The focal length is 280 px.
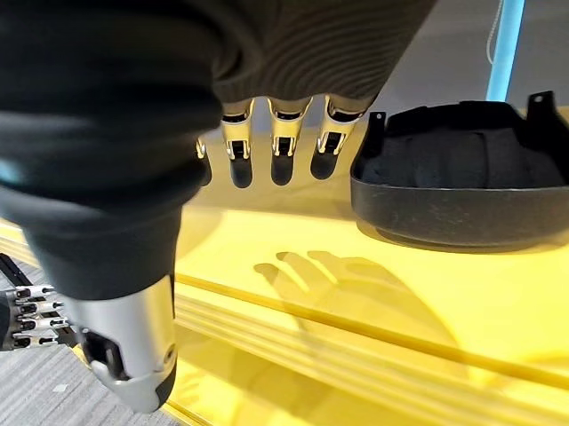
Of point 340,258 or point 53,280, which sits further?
point 340,258

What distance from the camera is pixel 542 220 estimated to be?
0.537 feet

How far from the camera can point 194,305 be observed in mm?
193

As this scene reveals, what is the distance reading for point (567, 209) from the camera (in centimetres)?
16.1

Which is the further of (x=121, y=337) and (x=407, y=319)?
(x=407, y=319)

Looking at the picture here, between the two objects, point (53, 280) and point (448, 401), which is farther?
point (448, 401)

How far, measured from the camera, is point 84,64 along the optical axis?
0.131ft

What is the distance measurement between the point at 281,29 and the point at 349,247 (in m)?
0.16

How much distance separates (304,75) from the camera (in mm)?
79

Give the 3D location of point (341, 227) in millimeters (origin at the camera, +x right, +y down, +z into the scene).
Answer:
(58, 1, 229)

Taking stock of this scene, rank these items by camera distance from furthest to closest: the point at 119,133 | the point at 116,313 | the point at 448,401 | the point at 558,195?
the point at 558,195
the point at 448,401
the point at 116,313
the point at 119,133

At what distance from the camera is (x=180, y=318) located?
204 mm

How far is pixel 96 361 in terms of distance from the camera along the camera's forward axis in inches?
2.96

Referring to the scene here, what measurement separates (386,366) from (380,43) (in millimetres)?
122

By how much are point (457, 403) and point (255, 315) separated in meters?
0.10

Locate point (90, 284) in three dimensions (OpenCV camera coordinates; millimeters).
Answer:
(-39, 13, 61)

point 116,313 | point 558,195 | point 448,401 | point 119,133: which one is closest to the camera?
point 119,133

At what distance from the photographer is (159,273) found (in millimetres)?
69

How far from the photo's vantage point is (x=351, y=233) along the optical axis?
8.66 inches

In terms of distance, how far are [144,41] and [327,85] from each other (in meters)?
0.06

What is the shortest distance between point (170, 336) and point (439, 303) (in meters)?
0.14

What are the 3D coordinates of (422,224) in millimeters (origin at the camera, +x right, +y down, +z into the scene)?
(100, -2, 186)

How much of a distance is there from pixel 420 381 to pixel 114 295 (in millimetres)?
120
